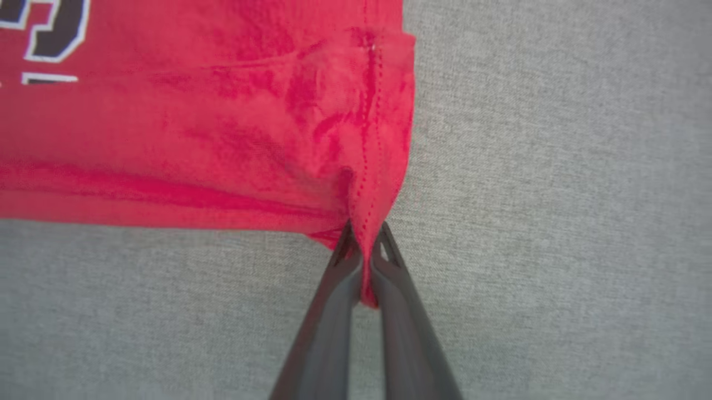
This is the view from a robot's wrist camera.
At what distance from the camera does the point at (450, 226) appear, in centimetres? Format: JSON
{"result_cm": 11.9}
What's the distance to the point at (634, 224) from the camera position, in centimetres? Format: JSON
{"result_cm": 12.3}
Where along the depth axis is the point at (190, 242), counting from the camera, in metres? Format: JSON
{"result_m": 0.116}
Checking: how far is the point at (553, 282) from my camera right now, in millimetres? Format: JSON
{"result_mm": 121}
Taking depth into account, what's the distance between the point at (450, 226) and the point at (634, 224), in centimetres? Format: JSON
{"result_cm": 9.0}
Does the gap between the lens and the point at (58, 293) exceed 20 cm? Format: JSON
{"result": false}
